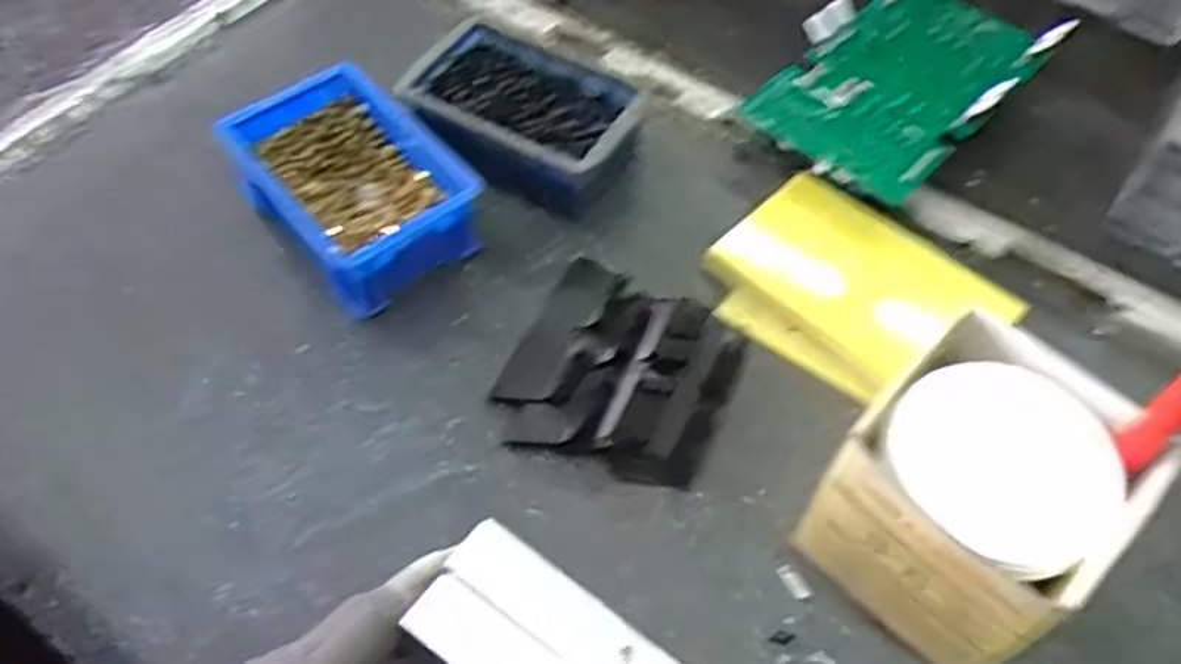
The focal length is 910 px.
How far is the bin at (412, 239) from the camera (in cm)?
55.3
